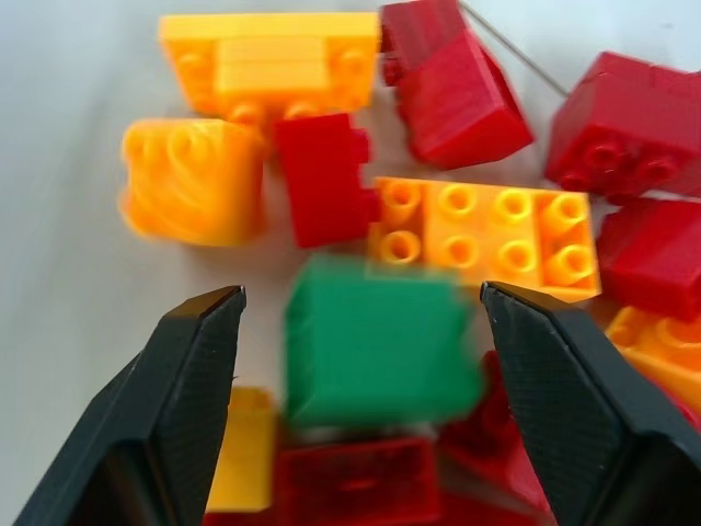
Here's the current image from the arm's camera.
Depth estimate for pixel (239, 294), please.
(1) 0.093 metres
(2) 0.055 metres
(1)
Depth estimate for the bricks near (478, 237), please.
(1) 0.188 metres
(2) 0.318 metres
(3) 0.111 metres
(3)
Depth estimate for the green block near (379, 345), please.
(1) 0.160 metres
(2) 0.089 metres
(2)
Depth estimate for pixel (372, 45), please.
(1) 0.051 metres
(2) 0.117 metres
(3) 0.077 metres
(2)
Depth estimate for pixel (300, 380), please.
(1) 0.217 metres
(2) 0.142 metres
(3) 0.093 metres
(3)
